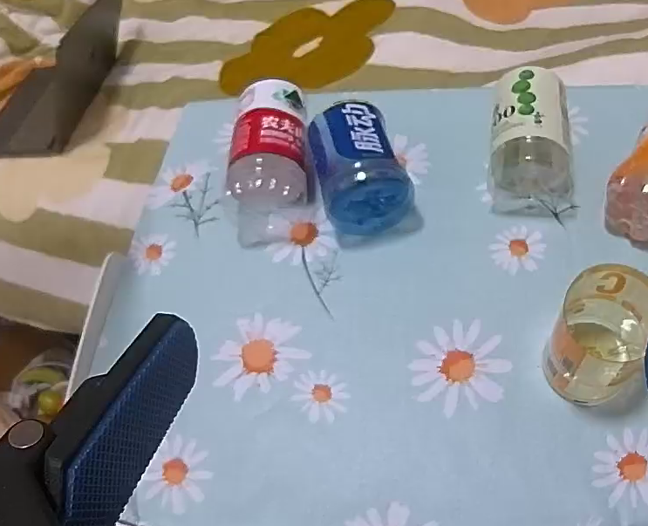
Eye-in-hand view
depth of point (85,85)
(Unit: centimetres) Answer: 84.3 centimetres
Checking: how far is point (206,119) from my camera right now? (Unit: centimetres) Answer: 51.0 centimetres
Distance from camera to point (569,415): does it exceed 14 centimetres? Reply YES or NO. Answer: YES
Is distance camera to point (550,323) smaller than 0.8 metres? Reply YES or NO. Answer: YES
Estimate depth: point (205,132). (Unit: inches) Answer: 19.7 inches
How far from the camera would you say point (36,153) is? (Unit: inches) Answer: 32.1 inches
